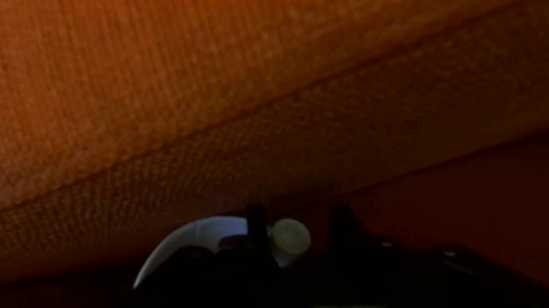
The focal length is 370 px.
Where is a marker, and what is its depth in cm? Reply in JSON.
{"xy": [290, 236], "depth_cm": 16.3}
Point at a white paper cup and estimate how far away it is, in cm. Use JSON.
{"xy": [205, 230], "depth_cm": 17.3}
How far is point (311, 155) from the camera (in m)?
0.123
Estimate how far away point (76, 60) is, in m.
0.089
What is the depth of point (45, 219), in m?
0.114
